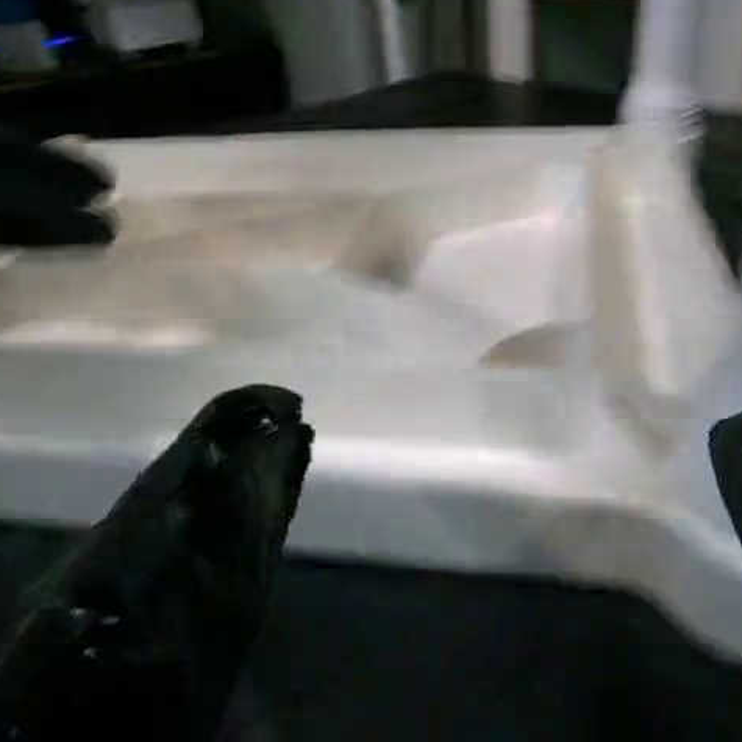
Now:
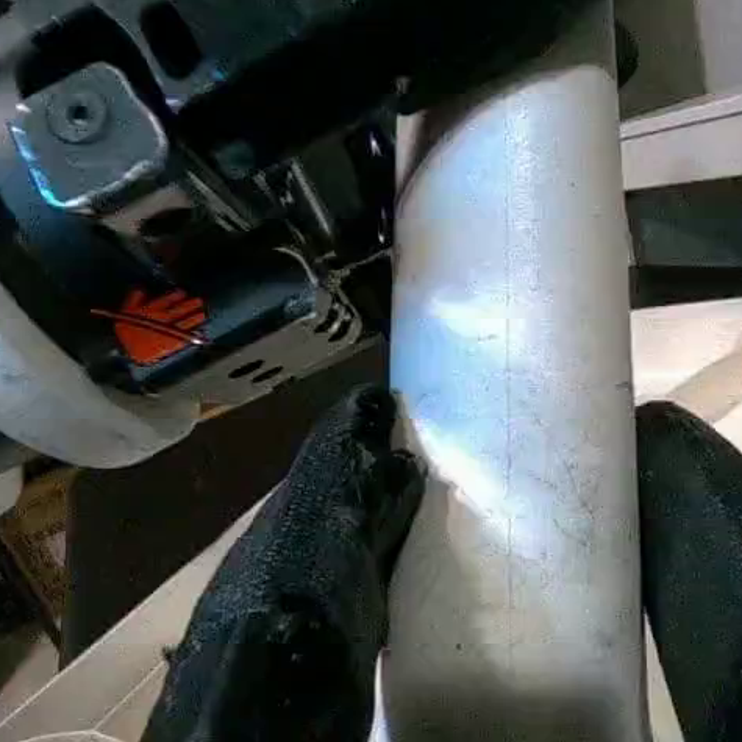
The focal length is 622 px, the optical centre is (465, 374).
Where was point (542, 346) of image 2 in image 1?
out of view
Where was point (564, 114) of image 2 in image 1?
out of view
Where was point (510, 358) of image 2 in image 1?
out of view
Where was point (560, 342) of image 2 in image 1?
out of view
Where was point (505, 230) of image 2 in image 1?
out of view
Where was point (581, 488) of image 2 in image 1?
out of view
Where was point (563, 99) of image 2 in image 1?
out of view
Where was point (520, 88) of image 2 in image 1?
out of view
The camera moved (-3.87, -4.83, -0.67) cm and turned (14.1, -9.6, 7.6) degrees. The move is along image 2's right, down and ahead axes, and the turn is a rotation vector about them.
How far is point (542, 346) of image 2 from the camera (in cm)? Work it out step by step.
In image 1: out of view, so can't triangulate
Depth by eye ≈ 8.9 cm
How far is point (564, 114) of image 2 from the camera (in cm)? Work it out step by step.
In image 1: out of view, so can't triangulate
Depth by eye ≈ 9.8 cm
